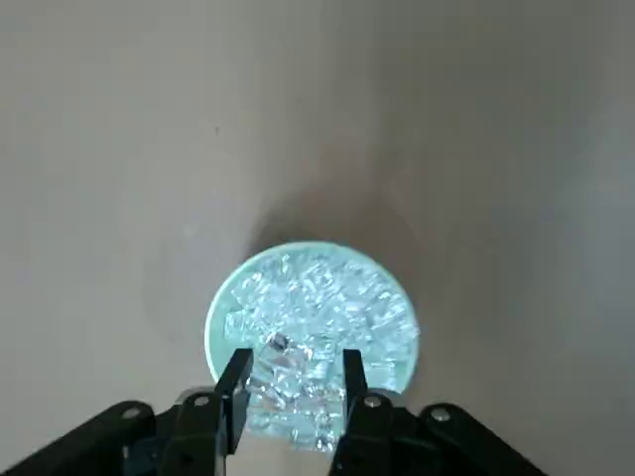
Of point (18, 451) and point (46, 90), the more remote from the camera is point (18, 451).
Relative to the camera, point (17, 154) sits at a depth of 28.1 centimetres.
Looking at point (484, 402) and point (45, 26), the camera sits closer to point (45, 26).
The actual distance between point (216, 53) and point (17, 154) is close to 16.6 centimetres.
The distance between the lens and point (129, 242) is 29.4 centimetres.
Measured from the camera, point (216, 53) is 26.5 centimetres away.
